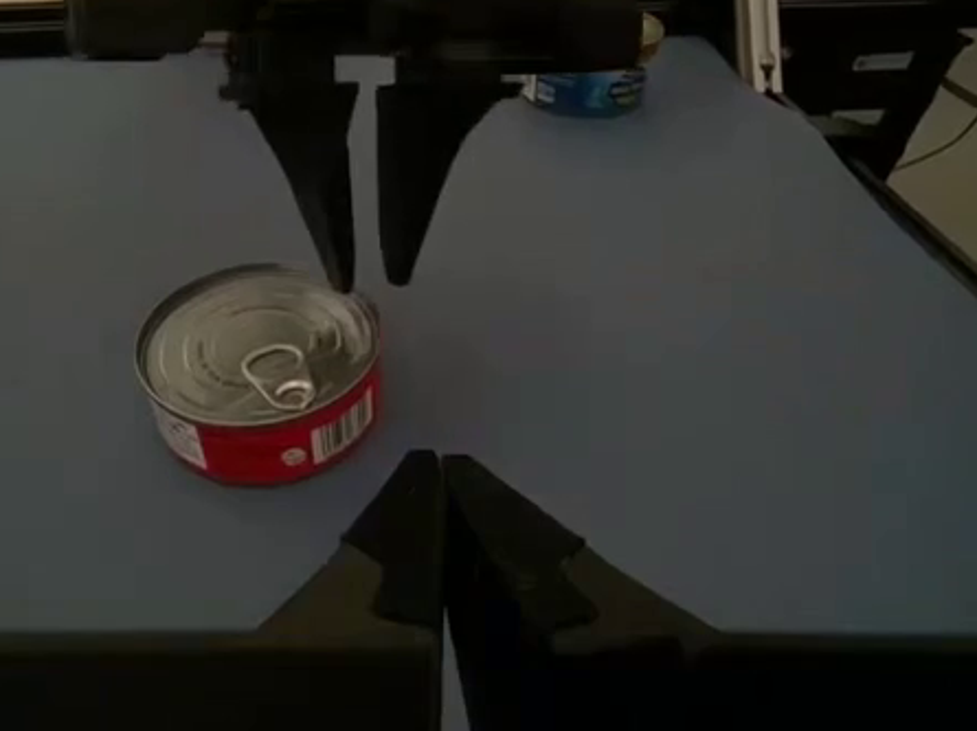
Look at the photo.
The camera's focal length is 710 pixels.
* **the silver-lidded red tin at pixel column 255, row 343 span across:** 7.9 cm.
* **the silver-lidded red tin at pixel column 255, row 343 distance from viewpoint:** 24.6 cm.
